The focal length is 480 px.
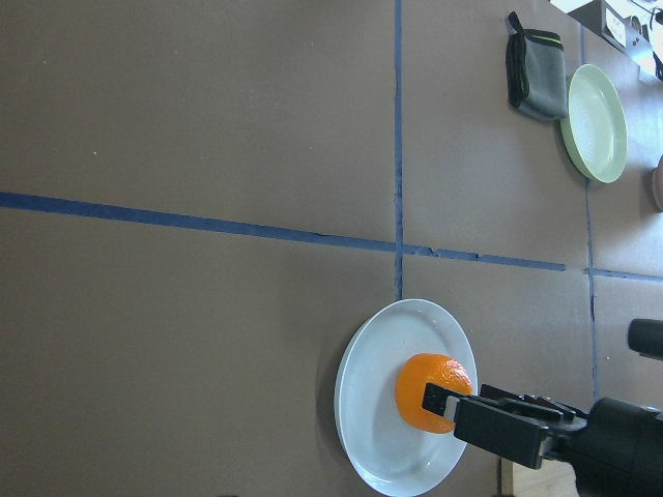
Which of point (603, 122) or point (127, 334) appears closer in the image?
point (127, 334)

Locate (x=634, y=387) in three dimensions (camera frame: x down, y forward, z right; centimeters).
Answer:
(22.3, 78.5, 49.5)

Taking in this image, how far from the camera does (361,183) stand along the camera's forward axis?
0.479 metres

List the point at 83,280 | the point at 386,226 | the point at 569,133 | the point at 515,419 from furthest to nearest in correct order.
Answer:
the point at 569,133 → the point at 386,226 → the point at 515,419 → the point at 83,280

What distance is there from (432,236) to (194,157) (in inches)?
10.78

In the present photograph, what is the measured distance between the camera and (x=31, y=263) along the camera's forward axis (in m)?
0.309

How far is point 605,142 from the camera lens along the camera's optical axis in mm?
794

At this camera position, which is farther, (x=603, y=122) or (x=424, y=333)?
(x=603, y=122)

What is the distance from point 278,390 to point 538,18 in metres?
0.651

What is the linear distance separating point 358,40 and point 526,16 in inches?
13.44

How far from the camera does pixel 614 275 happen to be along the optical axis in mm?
778

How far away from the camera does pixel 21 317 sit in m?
0.304

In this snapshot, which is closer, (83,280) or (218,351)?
(83,280)

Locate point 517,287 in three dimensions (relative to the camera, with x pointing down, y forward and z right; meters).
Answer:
(0.046, 0.618, 0.238)

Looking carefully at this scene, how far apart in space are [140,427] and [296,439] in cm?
13.3

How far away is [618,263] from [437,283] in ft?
1.438

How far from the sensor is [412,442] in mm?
487

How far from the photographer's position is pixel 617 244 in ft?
2.600

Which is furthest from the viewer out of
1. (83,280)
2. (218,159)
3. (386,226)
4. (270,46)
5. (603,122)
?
(603,122)

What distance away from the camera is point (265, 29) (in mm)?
429

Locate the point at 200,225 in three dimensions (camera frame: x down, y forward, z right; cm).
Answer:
(-2.1, 37.8, -10.3)

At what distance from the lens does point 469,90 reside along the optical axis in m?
0.595

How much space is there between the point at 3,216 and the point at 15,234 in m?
0.013
